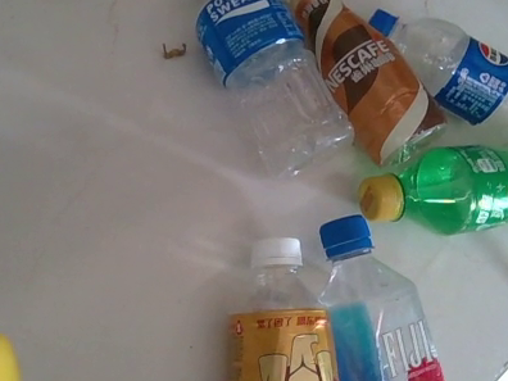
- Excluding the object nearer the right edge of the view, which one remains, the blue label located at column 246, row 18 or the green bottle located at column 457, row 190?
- The blue label.
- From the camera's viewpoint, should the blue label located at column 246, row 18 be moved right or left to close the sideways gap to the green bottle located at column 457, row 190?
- Right.
